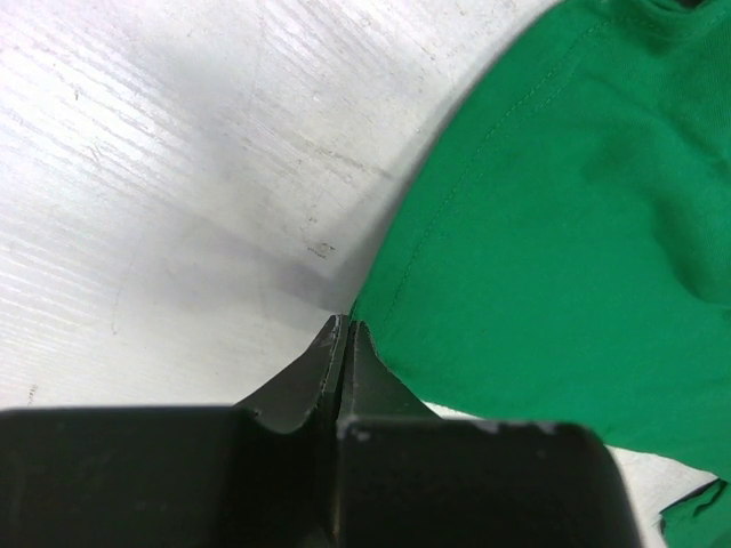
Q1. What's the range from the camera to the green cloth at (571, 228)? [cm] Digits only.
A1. 18.5

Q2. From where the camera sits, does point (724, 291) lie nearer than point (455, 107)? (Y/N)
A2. N

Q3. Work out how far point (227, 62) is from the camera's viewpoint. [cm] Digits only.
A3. 12.5

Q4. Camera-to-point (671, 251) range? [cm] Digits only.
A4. 20.5

